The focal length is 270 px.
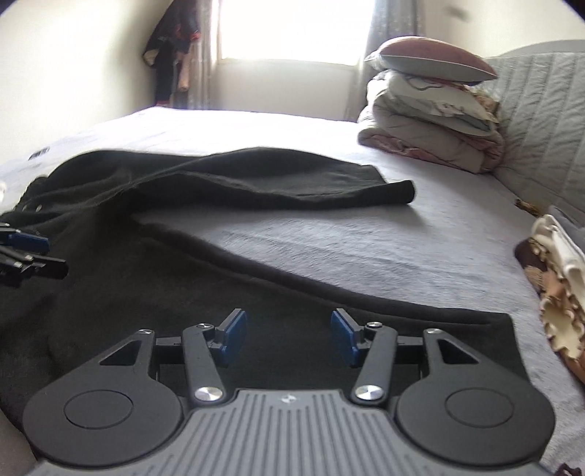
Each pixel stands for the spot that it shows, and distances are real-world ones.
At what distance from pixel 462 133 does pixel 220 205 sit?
84.4 cm

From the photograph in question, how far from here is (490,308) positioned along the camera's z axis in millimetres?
225

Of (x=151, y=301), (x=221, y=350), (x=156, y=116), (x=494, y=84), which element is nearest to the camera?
(x=221, y=350)

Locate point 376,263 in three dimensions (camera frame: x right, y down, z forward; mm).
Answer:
(93, 16, 280)

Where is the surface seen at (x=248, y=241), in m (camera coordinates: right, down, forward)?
(-0.046, -0.008, 0.298)

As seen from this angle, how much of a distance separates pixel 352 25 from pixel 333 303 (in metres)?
2.842

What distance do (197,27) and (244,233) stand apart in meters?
2.671

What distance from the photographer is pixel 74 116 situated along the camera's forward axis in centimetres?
140.6

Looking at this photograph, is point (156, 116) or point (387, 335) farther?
point (156, 116)

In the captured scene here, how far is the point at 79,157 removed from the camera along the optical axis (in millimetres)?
378

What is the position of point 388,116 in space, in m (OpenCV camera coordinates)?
(0.328, -0.435, 0.781)

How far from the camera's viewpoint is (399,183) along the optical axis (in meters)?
0.409

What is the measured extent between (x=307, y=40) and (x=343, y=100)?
2.391 feet

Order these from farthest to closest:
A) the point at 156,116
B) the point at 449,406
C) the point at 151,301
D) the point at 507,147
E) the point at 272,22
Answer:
1. the point at 272,22
2. the point at 156,116
3. the point at 507,147
4. the point at 151,301
5. the point at 449,406

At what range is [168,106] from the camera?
7.374 feet

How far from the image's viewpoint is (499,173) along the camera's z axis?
29.20 inches

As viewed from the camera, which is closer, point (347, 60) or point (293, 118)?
point (293, 118)

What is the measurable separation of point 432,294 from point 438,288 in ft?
0.049

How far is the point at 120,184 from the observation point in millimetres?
376

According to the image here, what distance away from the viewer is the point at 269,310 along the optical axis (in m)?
0.204

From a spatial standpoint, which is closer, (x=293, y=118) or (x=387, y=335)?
(x=387, y=335)

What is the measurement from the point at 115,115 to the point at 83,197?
2.218m

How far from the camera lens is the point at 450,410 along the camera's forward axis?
0.046 m
